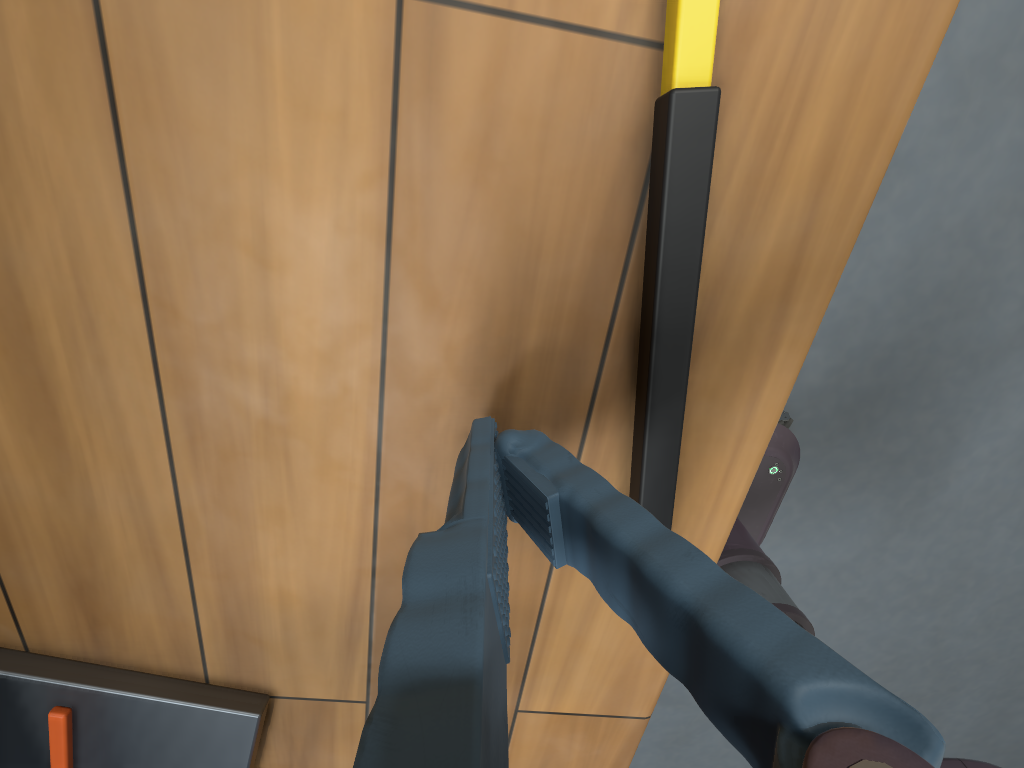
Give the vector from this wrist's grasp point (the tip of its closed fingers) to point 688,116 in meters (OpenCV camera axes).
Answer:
(0.066, -0.122, -0.049)

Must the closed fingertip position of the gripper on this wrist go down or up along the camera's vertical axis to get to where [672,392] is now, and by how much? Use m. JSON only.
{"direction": "up", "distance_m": 0.026}

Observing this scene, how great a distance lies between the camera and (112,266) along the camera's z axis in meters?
0.181

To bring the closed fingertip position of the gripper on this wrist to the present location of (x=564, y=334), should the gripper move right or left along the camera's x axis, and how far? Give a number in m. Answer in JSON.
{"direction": "right", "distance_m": 0.028}

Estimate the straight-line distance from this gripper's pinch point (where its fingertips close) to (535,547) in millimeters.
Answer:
79

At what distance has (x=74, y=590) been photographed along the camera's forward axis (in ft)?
0.808

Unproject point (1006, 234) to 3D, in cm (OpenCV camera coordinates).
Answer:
(110.1, -33.3, 98.3)

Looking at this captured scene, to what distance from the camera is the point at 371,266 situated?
0.185 meters

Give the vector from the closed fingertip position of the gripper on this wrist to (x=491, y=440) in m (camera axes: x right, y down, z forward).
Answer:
(-0.003, -0.007, -0.025)

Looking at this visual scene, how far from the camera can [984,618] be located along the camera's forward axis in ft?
4.824

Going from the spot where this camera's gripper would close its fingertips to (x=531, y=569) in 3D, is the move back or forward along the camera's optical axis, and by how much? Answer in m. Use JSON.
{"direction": "forward", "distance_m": 0.052}

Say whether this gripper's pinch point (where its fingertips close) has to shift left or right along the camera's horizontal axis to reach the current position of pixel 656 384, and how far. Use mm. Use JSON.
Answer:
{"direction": "right", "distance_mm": 67}

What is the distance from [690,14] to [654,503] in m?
0.194

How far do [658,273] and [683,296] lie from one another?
1.4cm

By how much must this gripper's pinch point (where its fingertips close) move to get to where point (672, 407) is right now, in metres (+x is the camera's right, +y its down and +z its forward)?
(0.076, -0.020, -0.006)

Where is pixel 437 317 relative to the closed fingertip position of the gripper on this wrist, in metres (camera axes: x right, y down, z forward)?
(-0.028, -0.059, -0.007)

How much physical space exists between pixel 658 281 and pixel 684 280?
0.010 m

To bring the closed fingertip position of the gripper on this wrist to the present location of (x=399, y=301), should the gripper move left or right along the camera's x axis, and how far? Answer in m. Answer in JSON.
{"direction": "left", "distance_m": 0.044}

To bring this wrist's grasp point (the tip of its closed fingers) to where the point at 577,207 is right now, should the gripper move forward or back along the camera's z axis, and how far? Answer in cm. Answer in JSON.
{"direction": "back", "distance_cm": 2.2}

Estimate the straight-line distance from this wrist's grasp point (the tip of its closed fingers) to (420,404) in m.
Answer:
0.045
